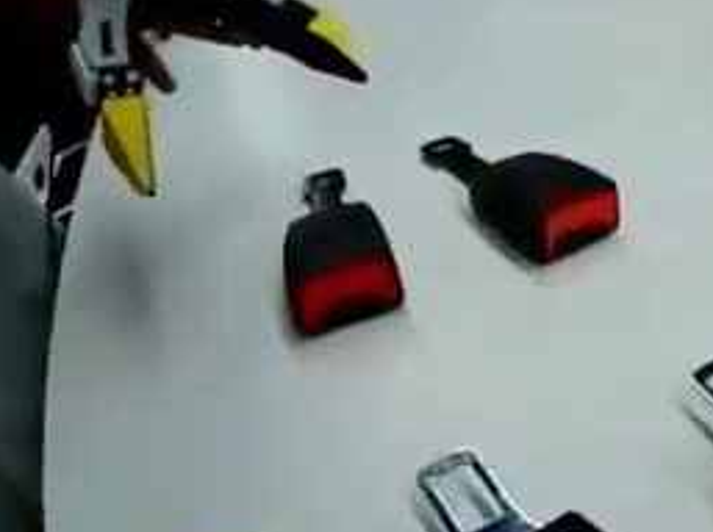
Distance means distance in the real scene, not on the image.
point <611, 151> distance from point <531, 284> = 14.2 centimeters
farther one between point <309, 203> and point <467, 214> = point <309, 203>
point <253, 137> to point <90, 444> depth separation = 24.3 centimeters
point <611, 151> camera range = 33.4 centimeters
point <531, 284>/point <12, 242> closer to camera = point <531, 284>
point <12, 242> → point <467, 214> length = 31.1 centimeters
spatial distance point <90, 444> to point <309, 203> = 18.8 centimeters
